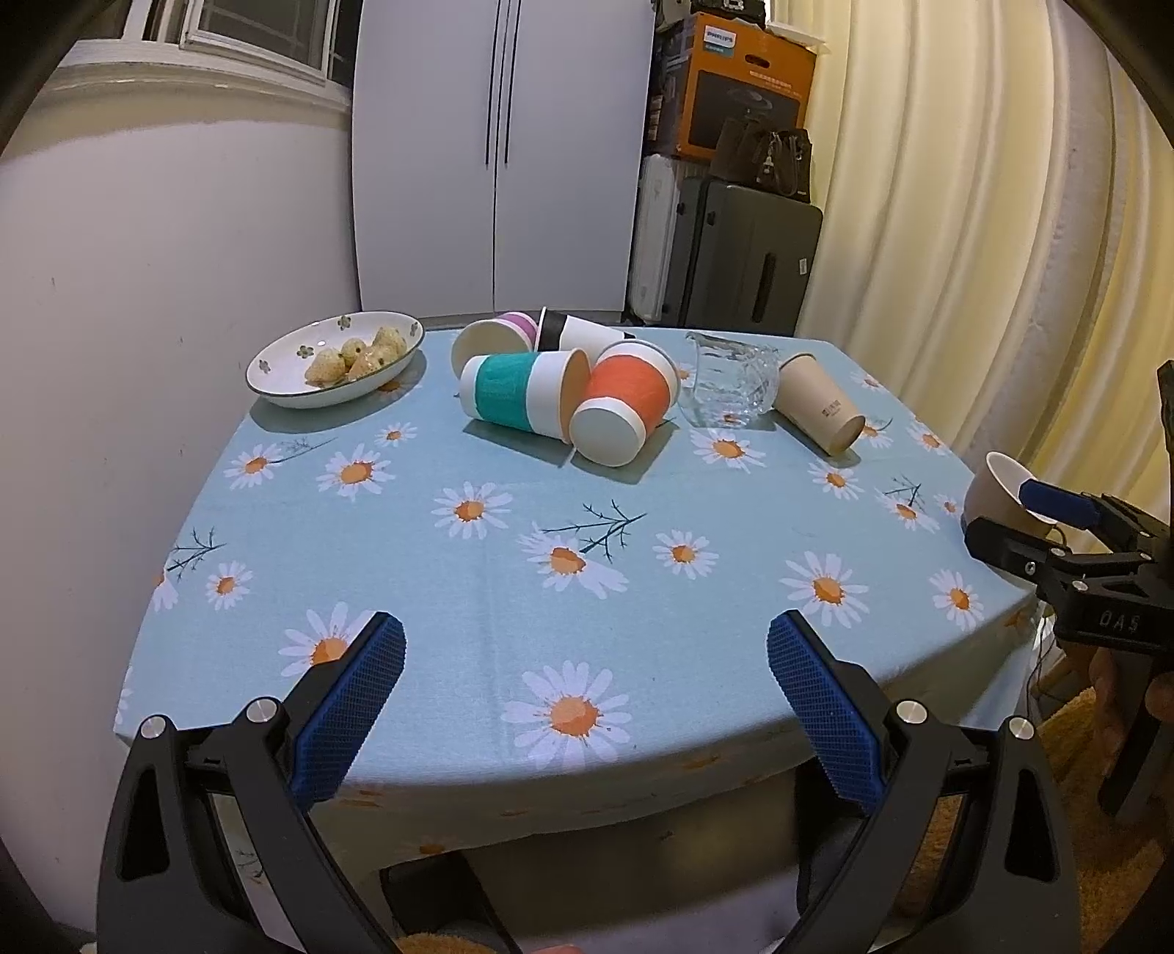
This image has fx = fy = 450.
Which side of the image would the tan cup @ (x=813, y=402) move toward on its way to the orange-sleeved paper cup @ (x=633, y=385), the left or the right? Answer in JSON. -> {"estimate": "left"}
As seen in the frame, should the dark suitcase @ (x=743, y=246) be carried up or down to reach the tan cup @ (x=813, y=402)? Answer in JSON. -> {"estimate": "down"}
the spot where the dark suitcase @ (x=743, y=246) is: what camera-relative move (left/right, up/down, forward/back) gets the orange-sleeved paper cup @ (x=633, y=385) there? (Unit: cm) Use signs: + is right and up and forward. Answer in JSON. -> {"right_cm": 39.4, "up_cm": 60.1, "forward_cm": 74.8}
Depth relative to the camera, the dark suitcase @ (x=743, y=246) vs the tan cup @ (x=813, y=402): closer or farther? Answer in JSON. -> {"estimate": "farther"}
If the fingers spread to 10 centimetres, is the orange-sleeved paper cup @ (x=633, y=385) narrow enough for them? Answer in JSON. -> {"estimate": true}
